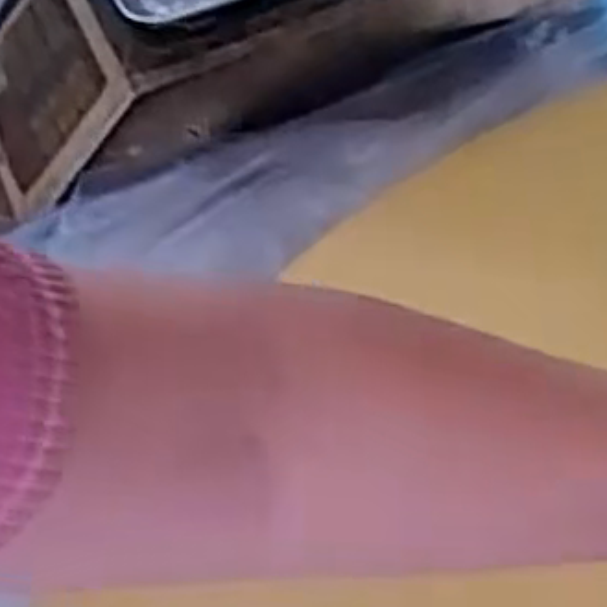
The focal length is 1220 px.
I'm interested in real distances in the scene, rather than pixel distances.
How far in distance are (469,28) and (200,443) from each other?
38.5 cm

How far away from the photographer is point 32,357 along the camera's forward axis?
0.27 m

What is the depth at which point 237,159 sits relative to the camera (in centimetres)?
61.3

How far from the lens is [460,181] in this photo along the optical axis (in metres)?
0.58

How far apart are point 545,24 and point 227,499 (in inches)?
16.07

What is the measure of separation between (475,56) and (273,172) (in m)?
0.14

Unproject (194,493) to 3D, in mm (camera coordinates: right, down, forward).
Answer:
(-29, 51, 340)

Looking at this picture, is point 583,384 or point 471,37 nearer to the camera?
point 583,384

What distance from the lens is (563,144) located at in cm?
59.1

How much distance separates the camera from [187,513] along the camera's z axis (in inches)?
13.52

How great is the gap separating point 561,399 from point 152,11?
0.31 metres

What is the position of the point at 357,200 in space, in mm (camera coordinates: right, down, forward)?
(26, -51, 602)

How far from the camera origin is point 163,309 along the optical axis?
31.7 cm

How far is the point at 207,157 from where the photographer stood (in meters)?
0.61

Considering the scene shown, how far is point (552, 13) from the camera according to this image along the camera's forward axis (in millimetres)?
658

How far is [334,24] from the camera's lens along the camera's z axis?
63.3 centimetres

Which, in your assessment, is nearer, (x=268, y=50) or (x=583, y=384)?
(x=583, y=384)

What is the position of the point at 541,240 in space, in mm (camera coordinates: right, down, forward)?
(114, -30, 579)

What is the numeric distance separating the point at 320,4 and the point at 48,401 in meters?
0.39

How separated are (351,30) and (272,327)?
1.106 feet
